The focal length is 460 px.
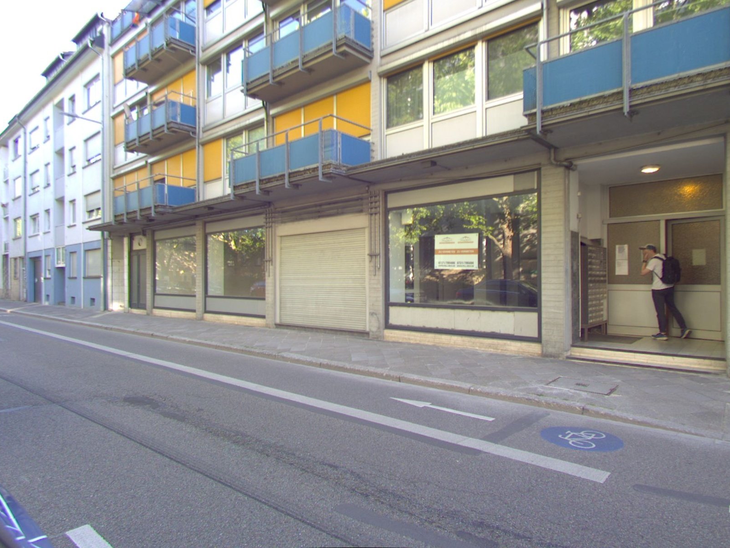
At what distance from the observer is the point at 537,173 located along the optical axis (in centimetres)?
817

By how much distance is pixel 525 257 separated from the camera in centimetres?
1667

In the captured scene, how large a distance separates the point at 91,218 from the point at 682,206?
25393 millimetres

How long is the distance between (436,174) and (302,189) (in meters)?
3.50

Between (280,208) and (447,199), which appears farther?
(280,208)

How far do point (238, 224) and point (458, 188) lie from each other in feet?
25.7

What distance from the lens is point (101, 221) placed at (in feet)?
70.9

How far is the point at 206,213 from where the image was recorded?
49.8ft

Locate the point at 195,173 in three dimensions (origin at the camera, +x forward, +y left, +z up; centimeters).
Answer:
(1612, 604, 348)

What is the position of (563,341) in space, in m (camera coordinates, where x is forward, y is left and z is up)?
(7.78, -3.37, -1.12)

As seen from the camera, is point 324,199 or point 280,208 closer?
point 324,199

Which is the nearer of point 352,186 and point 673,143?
point 673,143

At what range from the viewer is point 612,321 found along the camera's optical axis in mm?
9535

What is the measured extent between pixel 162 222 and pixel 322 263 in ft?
27.8

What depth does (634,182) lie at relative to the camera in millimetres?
9300

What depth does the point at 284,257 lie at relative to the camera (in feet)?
42.2

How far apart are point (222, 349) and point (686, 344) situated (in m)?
9.53

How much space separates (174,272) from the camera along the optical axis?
19.0 meters

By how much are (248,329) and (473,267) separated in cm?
729

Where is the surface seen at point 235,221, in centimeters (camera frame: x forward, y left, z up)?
(1450, 415, 162)

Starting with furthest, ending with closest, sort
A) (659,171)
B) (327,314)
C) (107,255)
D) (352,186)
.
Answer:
(107,255), (327,314), (352,186), (659,171)

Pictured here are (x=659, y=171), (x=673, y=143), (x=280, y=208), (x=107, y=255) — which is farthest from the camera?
(x=107, y=255)

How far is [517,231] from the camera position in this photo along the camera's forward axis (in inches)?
626
